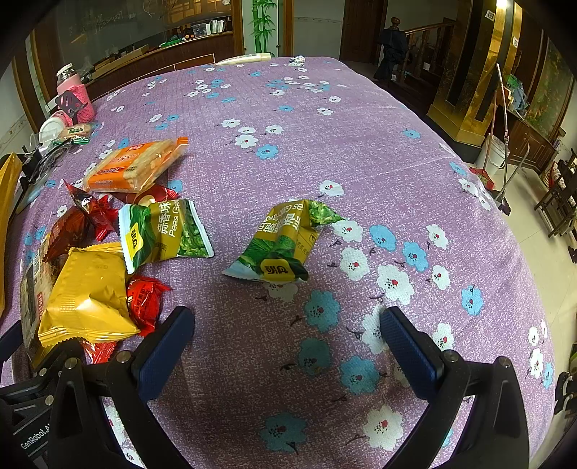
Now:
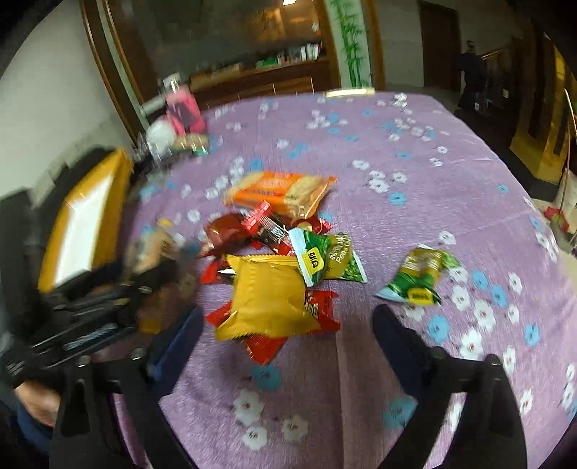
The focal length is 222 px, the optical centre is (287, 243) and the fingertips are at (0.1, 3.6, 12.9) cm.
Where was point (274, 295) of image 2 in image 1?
[80, 288]
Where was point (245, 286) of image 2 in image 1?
[60, 280]
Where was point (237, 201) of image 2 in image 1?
[92, 187]
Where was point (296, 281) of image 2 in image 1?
[113, 269]
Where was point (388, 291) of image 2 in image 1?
[239, 266]
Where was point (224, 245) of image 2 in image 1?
[64, 238]
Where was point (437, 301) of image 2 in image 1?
[300, 273]
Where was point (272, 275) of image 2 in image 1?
[89, 265]
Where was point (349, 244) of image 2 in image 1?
[181, 210]
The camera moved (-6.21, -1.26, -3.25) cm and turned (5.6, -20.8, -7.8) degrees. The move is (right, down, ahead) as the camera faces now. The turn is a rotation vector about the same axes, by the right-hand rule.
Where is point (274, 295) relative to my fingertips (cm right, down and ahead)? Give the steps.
Same point in image 1: (80, 288)
Lens distortion: too large to triangulate
Depth: about 13.9 cm
Right of the camera = (x - centre x) * depth / focal length = (274 - 287) * 13.9 / 222 = -0.8 cm
Down from the camera = (y - centre y) * depth / focal length = (295 - 243) * 13.9 / 222 = 3.3 cm
Offset = (right, down, depth) - fingertips = (-0.8, 3.3, 13.9) - (0.1, 3.6, 12.9) = (-0.9, -0.3, 1.0) cm
Is that point where the fingertips would close? maybe
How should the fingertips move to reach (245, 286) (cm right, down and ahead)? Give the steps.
Same point in image 1: (60, 280)
Lens distortion: too large to triangulate
Depth: about 14.3 cm
Right of the camera: about -2.8 cm
Down from the camera: about 2.9 cm
Offset = (right, down, depth) - fingertips = (-2.8, 2.9, 14.3) - (0.1, 3.6, 12.9) = (-2.9, -0.7, 1.4) cm
Is that point where the fingertips would close? no
